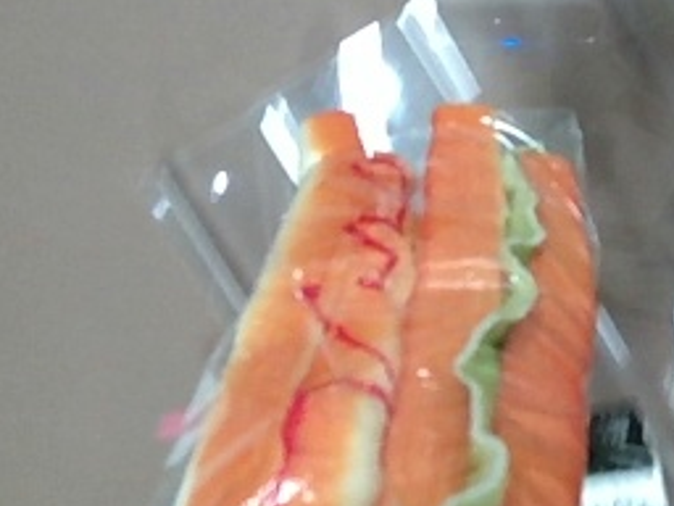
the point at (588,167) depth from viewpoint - 47.1 centimeters
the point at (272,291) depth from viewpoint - 13.4 centimeters
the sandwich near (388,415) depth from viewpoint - 11.7 centimeters
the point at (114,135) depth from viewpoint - 51.6 centimeters
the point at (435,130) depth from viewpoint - 16.0 centimeters
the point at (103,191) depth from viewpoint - 52.4 centimeters
